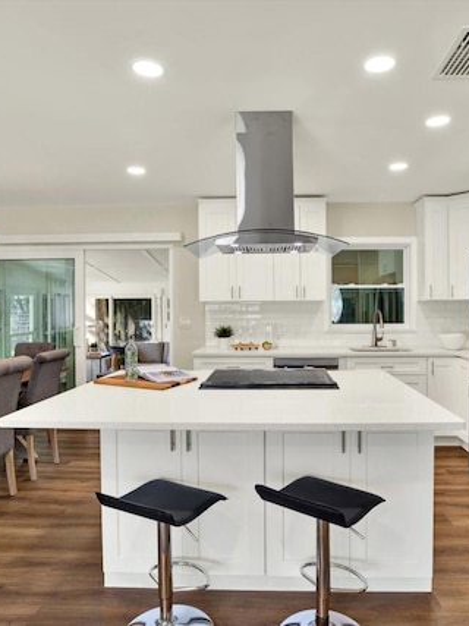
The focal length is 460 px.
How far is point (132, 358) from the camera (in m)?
2.561
